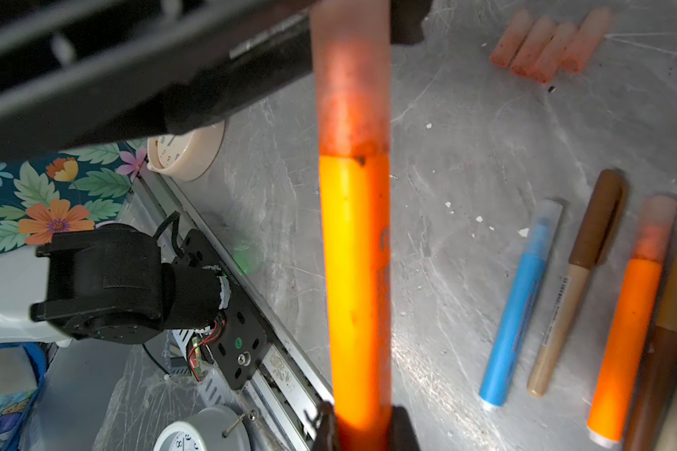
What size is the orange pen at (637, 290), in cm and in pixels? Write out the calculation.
Physical span ≈ 13.6 cm
Edge pixels: (601, 444), (661, 195)
Span in the image = √((661 - 601)² + (444 - 195)²) = 256 px
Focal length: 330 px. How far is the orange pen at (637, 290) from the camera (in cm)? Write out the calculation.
Distance = focal length · physical span / span in the image = 330 · 13.6 / 256 = 17.5 cm
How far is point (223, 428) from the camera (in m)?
0.300
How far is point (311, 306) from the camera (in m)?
0.313
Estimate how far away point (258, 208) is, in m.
0.379
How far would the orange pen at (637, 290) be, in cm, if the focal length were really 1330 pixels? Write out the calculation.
Distance = focal length · physical span / span in the image = 1330 · 13.6 / 256 = 70.7 cm
